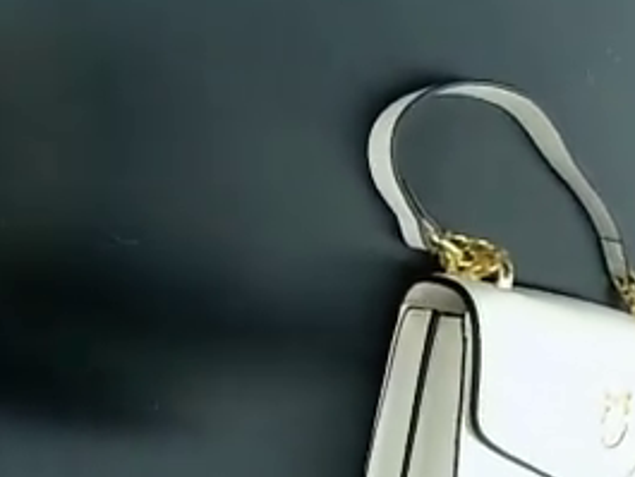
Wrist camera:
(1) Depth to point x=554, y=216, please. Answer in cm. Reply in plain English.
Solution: Point x=554, y=216 appears at a camera distance of 24.7cm.
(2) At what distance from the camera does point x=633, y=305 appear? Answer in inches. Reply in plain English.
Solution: The estimated depth of point x=633, y=305 from the camera is 10.4in.
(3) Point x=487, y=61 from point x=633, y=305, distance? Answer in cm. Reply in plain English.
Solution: Point x=487, y=61 and point x=633, y=305 sit about 17.3cm from each other.
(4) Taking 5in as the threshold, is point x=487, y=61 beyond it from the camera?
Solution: Yes
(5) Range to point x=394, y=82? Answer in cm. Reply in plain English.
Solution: In this image, the depth of point x=394, y=82 is roughly 20.3cm.
